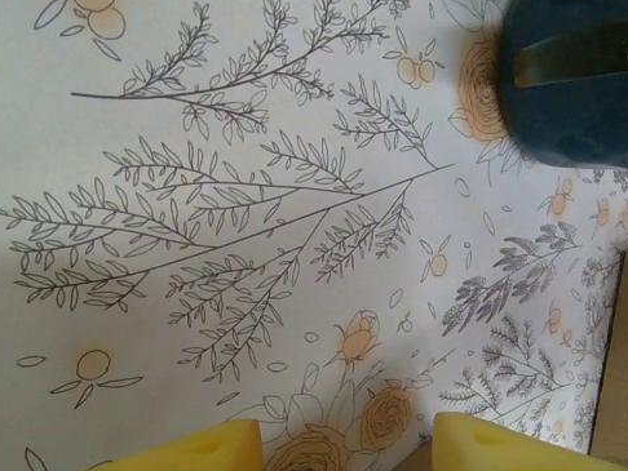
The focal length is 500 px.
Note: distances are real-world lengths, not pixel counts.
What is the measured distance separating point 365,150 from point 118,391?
11.0 centimetres

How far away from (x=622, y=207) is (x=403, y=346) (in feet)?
0.597

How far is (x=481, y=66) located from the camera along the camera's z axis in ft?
0.677

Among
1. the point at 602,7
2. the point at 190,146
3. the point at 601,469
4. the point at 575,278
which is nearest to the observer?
the point at 601,469

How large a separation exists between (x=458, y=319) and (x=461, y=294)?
1.1 cm

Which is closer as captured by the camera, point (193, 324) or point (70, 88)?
point (70, 88)

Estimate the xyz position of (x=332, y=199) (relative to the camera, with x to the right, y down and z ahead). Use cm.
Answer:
(0.7, -1.2, 17.3)

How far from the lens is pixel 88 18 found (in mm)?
127

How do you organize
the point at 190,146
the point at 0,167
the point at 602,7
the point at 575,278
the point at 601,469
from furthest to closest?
the point at 575,278 > the point at 602,7 > the point at 190,146 > the point at 0,167 > the point at 601,469

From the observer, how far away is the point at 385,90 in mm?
180

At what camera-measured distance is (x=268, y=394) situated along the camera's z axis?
16.6 centimetres

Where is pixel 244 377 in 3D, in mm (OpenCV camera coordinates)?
(-22, 46, 161)

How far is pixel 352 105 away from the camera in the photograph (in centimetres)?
17.3

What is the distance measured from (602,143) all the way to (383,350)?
11.5 cm

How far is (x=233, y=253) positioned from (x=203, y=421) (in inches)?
2.08

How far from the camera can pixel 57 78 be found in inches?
4.91

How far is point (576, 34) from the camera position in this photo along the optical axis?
0.144 m

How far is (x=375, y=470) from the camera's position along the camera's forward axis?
0.198 m

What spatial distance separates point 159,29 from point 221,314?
8.2cm

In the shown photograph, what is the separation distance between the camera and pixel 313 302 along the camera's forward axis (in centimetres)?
17.3

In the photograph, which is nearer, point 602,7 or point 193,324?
point 193,324

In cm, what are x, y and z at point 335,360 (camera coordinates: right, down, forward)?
(0.8, 4.5, 18.1)

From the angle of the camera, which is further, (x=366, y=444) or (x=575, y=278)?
(x=575, y=278)
